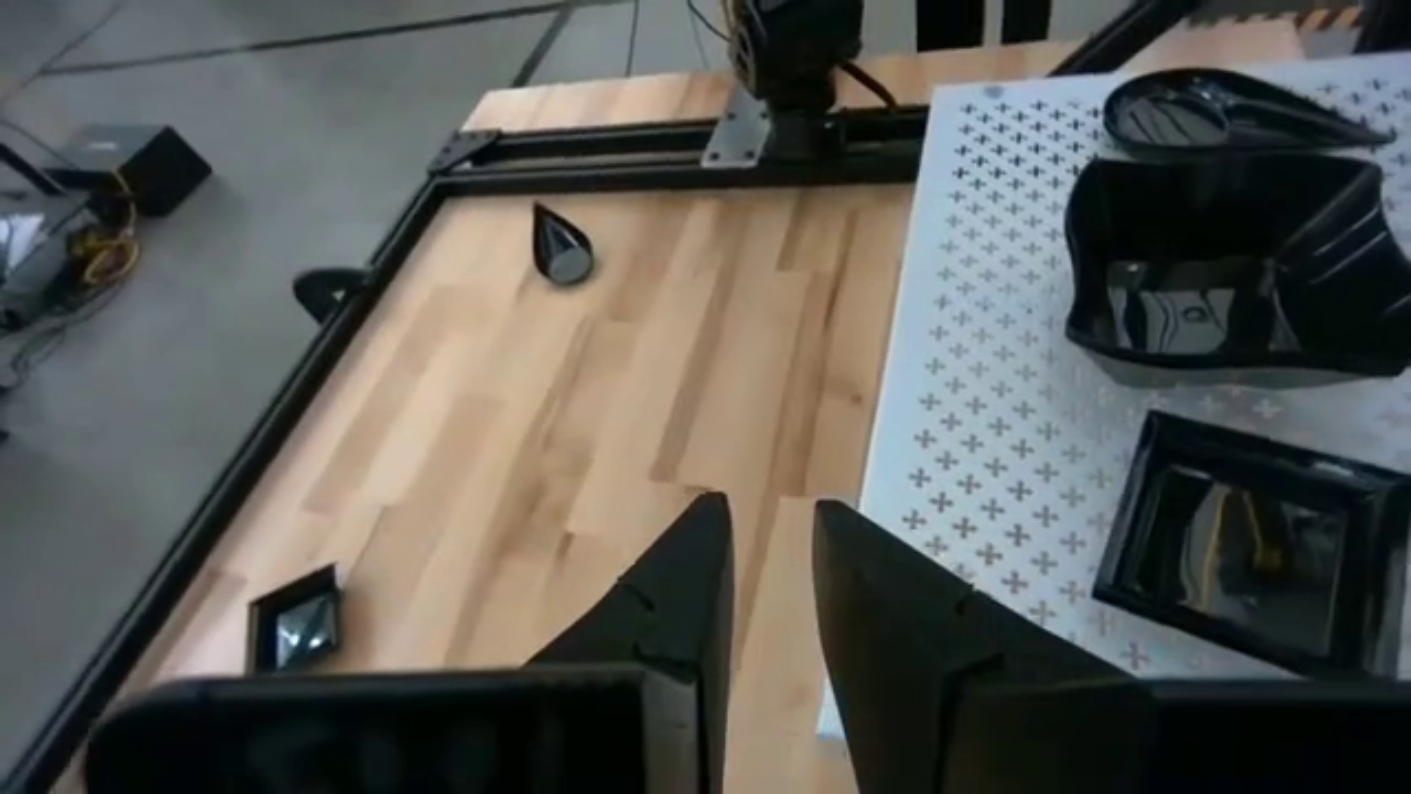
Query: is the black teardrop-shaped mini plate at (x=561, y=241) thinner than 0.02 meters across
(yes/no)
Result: No
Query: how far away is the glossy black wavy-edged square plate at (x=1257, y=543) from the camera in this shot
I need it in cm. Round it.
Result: 19 centimeters
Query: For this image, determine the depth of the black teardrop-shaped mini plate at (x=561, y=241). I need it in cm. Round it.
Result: 60 centimeters
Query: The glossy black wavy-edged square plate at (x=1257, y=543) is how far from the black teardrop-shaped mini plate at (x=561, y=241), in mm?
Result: 519 millimeters
